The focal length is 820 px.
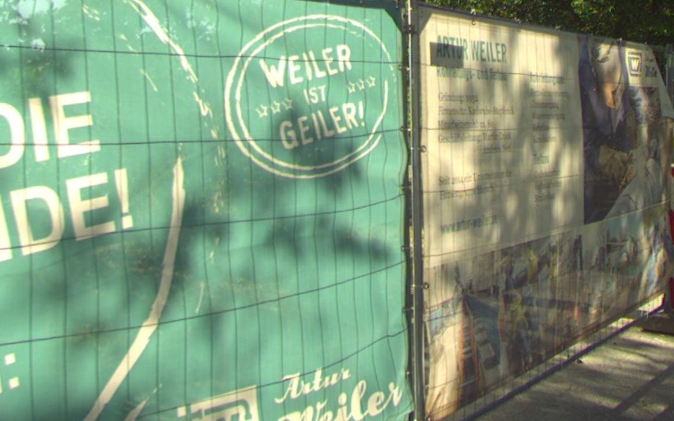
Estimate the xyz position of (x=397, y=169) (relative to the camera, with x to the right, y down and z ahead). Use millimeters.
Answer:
(243, -162, 3355)

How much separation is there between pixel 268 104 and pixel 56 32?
2.65 ft

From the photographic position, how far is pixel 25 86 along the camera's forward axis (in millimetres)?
2244

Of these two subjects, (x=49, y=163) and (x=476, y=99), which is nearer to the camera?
(x=49, y=163)

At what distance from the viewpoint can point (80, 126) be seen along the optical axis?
2.34 meters

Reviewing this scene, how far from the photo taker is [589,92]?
482cm

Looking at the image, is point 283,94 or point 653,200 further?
point 653,200

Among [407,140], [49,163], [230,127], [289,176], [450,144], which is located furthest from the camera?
[289,176]

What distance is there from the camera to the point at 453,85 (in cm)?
365

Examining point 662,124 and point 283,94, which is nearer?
point 283,94

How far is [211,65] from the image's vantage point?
267cm

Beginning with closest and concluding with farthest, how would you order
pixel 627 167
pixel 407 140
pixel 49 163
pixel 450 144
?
pixel 49 163 < pixel 407 140 < pixel 450 144 < pixel 627 167

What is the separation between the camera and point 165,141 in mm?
2553

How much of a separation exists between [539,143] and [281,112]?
75.6 inches

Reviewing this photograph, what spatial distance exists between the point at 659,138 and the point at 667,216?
56cm

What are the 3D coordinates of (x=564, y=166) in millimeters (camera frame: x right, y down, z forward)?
(1233, -240, 4572)

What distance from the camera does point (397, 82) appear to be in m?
3.33

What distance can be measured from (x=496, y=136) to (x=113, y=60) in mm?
2106

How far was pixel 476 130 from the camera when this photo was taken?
382 cm

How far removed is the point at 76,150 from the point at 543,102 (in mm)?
2758

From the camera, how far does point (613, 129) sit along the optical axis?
506 cm

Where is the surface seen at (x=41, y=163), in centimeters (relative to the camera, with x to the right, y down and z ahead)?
(-84, -13, 226)

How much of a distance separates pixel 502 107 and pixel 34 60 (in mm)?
2421
